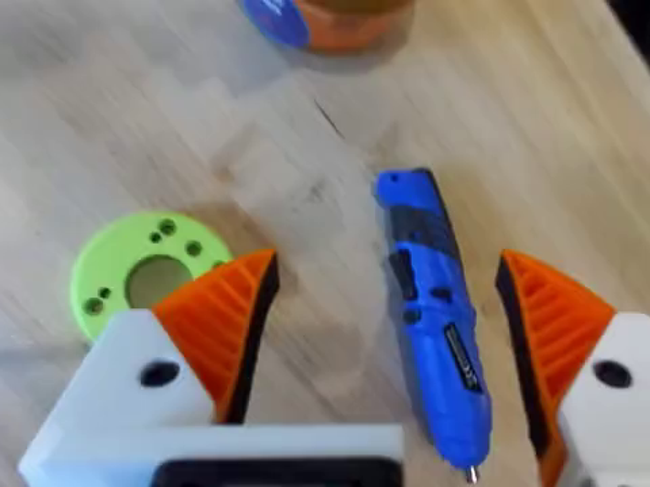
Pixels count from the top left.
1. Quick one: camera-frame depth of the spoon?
I can't spot any spoon.
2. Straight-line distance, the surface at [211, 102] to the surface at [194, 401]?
That's roughly 26.1 cm.
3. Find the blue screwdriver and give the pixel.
[436, 318]
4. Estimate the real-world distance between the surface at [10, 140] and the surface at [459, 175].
About 29.6 cm apart.
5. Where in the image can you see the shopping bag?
I don't see any shopping bag in this image.
